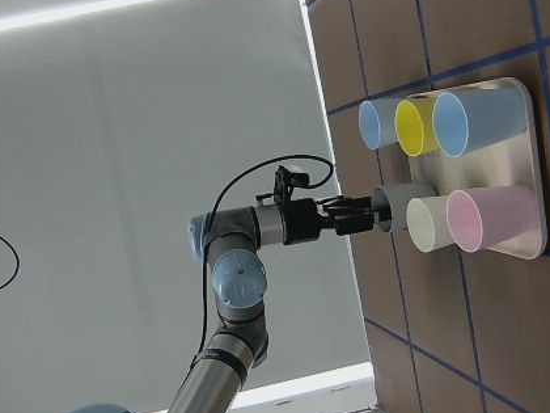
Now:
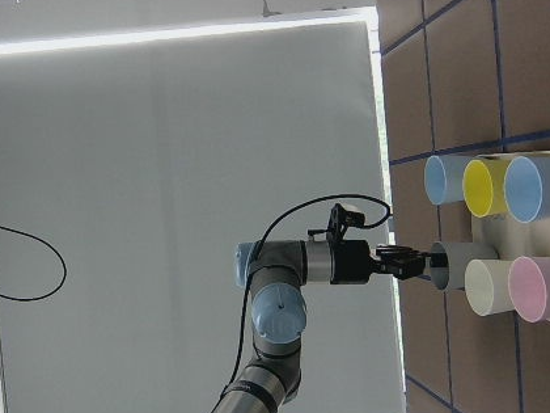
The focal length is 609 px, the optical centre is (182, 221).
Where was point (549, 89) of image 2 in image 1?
[467, 23]
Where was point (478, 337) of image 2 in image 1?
[426, 273]
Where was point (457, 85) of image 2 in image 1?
[382, 29]
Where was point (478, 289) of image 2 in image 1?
[420, 227]
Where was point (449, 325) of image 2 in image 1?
[399, 265]
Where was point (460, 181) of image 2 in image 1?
[392, 124]
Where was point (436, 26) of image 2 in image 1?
out of view
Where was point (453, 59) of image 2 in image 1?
[375, 3]
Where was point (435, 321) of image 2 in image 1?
[386, 263]
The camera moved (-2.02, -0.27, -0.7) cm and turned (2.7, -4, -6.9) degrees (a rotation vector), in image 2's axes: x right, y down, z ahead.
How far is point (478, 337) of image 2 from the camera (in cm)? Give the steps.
Match in image 1: (426, 273)
Lens distortion: small
Without the rotation = (426, 273) rotated by (-2.7, 4, 6.9) degrees = (468, 337)
Shift in x = 468 - 478 = -10 px
Pixels from centre = 468 - 182 = 286 px
Depth = (focal length × move right - pixels from centre × move ahead) / shift = (609 × (-2.02) - 286 × (-0.7)) / (-10) = (-1230.18 - (-200.2)) / (-10) = -1029.98 / (-10) = 103.0 cm
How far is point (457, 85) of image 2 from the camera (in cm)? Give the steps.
Match in image 1: (382, 29)
Lens distortion: small
Without the rotation = (382, 29) rotated by (-2.7, 4, 6.9) degrees = (448, 84)
Shift in x = 448 - 457 = -9 px, too small to triangulate
Depth ≈ 101.3 cm
